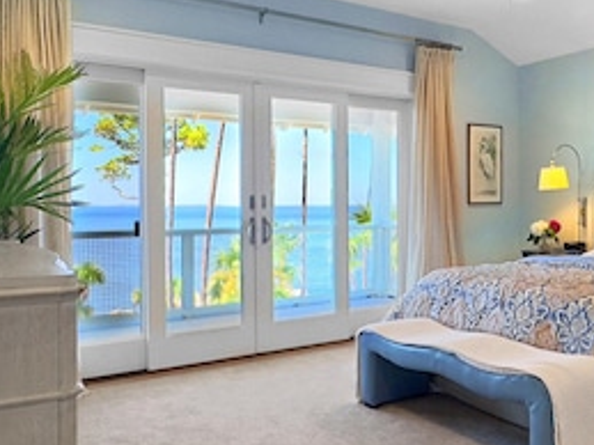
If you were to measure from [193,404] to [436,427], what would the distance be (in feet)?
4.77

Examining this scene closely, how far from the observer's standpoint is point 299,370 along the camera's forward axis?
4448mm

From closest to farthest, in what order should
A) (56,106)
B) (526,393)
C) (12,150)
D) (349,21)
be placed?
1. (526,393)
2. (12,150)
3. (56,106)
4. (349,21)

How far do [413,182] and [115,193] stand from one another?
2.41 meters

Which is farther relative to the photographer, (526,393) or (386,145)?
(386,145)

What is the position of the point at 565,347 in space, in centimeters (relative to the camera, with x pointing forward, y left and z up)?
(261, -119, -55)

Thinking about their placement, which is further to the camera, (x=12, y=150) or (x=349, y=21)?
(x=349, y=21)

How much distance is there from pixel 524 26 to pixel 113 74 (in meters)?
3.39

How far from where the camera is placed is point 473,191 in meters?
5.80

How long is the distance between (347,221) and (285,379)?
1618 mm

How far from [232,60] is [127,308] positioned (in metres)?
1.91

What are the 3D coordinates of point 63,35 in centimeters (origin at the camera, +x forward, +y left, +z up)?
(426, 136, 111)

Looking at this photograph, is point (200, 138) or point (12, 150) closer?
point (12, 150)

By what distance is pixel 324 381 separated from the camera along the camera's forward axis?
4.10 meters

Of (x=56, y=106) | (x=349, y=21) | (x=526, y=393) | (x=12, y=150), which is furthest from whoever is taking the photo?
(x=349, y=21)

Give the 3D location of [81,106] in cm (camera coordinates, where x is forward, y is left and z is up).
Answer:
(451, 135, 73)

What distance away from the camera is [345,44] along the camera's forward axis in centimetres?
527

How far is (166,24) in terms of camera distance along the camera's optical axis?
4.66 m

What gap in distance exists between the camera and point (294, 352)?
16.5 feet

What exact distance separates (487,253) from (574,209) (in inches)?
35.9

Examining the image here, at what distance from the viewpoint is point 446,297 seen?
11.5 ft

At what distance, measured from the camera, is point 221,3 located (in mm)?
4802

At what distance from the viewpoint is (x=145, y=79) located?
182 inches
